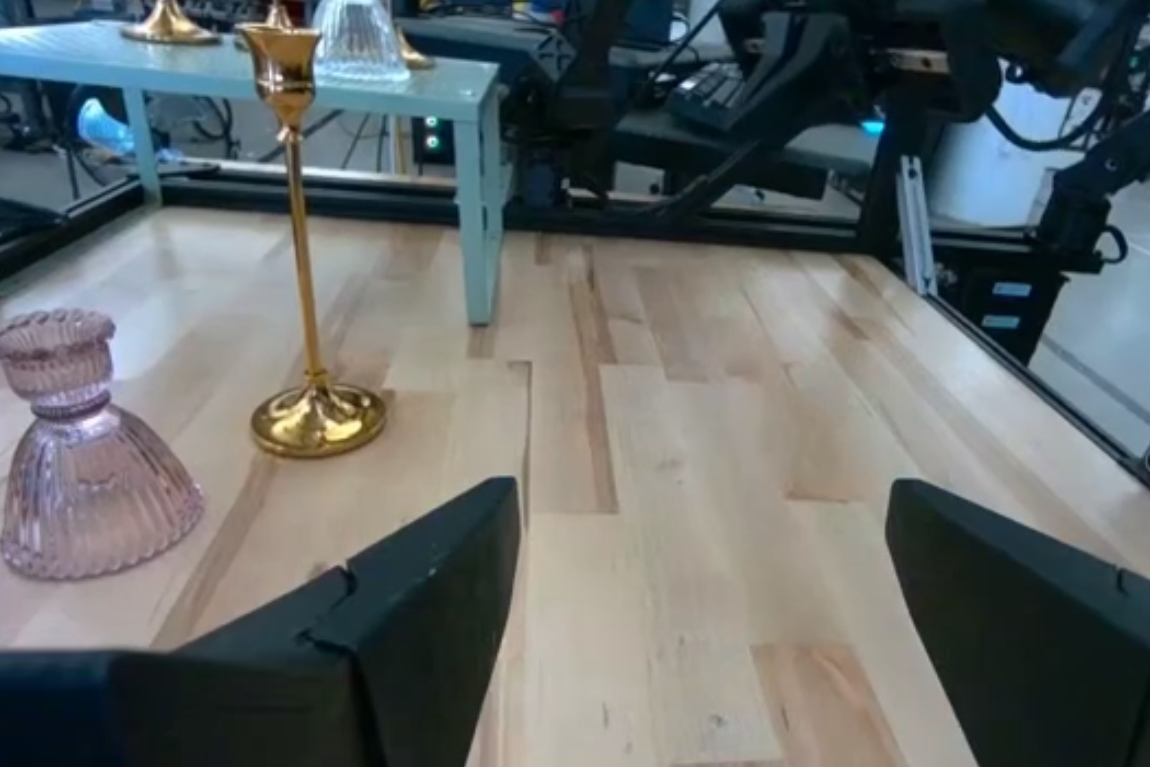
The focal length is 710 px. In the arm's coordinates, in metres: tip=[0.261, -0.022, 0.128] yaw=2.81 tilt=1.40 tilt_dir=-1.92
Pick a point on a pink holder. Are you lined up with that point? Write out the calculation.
Pink holder: at (79, 443)
Going straight down, the gripper lands: below the image
Gap right in the image ≈ -0.215 m
Gap up in the image ≈ 0.134 m
Image right, in the arm's axes = (cos(yaw), sin(yaw)) = (cos(2.81), sin(2.81)) = (-0.946, 0.326)
Image up, in the arm's axes = (-sin(yaw), cos(yaw)) = (-0.326, -0.946)
Move = gap right × image right + gap up × image up = -0.215 × (-0.946, 0.326) + 0.134 × (-0.326, -0.946) = (0.160, -0.197) m
New position = tip + move = (0.261, -0.022) + (0.160, -0.197) = (0.421, -0.219) m
Distance to move = √(0.160² + (-0.197)²) = 0.254 m
Lined up (within 0.02 m)? 0.254 ≥ 0.02, so no
